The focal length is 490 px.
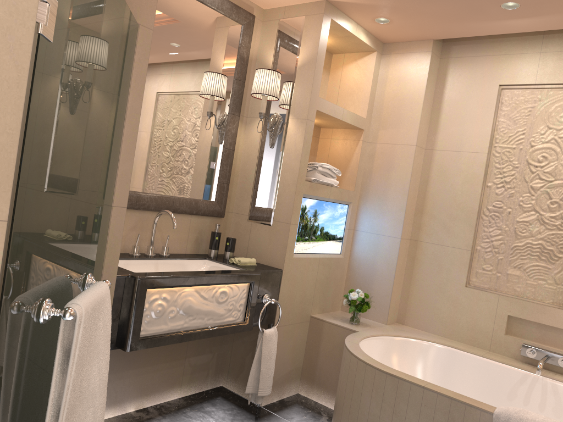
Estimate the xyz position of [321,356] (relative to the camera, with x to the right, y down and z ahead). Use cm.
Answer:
(26, 96, 319)

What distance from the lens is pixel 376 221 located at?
3.44 m

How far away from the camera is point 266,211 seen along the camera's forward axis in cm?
307

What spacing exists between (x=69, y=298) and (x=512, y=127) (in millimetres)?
2732

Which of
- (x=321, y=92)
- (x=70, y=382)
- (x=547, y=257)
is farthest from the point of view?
(x=321, y=92)

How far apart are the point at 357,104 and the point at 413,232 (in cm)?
101

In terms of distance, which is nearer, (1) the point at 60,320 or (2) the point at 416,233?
(1) the point at 60,320

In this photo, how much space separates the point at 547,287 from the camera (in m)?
2.90

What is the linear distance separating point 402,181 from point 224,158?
1224mm

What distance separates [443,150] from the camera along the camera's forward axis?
10.9 ft

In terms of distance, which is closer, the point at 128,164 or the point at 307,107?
the point at 128,164

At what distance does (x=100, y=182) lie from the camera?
7.26 feet

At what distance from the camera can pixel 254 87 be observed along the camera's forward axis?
2.92 m

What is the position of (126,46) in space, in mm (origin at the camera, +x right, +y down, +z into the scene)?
(-788, -835, 2473)

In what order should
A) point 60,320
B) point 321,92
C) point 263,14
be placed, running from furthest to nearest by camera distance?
point 321,92 > point 263,14 > point 60,320

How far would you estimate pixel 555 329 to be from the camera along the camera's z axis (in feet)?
9.43

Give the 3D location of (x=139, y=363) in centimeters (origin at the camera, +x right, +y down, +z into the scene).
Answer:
(-78, 83, 266)

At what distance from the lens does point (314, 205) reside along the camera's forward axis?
10.4 feet

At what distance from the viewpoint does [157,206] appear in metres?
2.73

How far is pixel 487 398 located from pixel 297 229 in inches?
58.1

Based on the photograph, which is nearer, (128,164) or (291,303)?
(128,164)

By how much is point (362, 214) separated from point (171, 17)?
1814 mm

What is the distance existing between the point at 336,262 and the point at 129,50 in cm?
191
